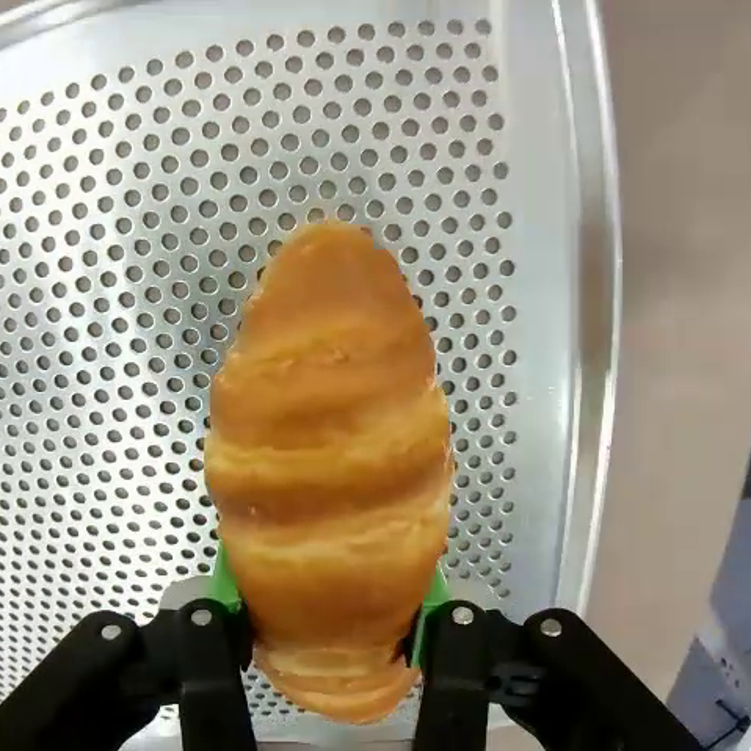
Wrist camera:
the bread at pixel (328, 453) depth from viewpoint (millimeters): 103
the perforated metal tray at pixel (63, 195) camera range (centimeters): 14.5
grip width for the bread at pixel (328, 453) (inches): 1.9
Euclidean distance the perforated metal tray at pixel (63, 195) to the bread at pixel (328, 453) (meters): 0.109
